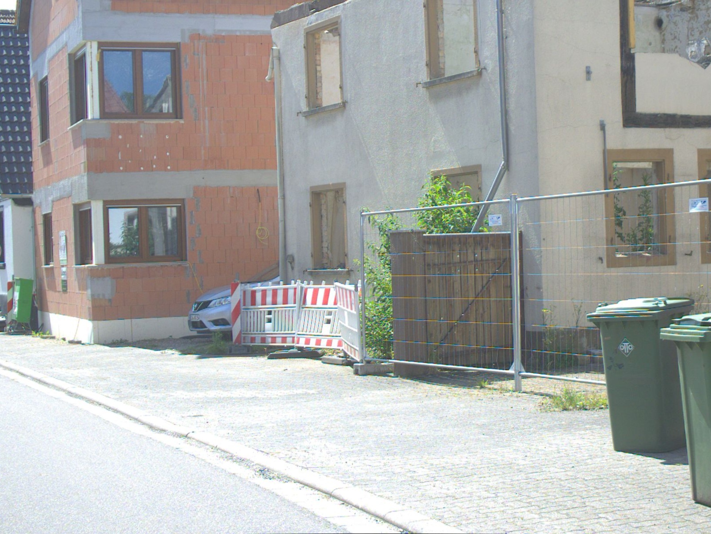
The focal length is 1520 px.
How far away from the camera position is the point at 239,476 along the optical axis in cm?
1087

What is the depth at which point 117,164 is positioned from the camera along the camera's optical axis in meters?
28.9

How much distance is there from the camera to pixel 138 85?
29.4 meters

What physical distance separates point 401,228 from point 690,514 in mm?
11868

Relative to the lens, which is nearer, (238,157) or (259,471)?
(259,471)

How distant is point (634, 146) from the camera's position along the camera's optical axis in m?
18.9

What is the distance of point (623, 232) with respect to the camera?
61.8 ft

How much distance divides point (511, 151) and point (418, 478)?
31.1 ft

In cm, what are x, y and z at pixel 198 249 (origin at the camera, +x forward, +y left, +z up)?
(2952, 304, 34)

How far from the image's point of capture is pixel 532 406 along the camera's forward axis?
47.8 feet

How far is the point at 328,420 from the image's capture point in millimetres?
14135

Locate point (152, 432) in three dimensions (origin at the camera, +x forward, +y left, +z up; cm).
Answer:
(1456, 194, -156)

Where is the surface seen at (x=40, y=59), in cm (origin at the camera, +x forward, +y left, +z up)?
(3962, 817, 535)

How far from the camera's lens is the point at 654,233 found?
65.2 ft

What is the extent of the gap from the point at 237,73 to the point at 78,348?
6.16 meters

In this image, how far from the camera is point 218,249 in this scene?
29520 millimetres

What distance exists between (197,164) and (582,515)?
21.5 metres

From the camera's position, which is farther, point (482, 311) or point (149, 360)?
point (149, 360)

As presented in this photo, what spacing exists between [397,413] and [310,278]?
1076 centimetres

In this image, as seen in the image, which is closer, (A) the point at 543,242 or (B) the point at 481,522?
(B) the point at 481,522

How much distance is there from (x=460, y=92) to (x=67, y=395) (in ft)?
21.3

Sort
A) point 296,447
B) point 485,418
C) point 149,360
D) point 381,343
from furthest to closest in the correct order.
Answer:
point 149,360 → point 381,343 → point 485,418 → point 296,447

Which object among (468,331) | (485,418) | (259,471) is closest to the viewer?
(259,471)
